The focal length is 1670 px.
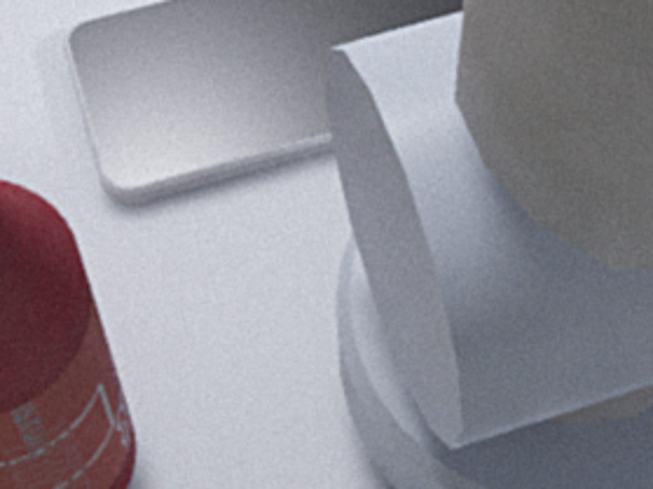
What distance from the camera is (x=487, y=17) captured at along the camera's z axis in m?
0.319

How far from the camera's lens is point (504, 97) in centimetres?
32.9

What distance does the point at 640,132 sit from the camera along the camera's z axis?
0.311 meters

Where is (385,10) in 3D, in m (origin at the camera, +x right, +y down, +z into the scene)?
(0.019, -0.077, 0.546)

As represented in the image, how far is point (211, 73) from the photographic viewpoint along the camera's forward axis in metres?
0.536

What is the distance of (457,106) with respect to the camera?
36.4 cm

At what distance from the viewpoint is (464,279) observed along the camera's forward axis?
35.7 centimetres

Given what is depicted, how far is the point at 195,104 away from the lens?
53.0 centimetres

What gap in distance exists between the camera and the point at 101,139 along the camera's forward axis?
52.4cm

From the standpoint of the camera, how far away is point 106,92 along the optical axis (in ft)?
1.749
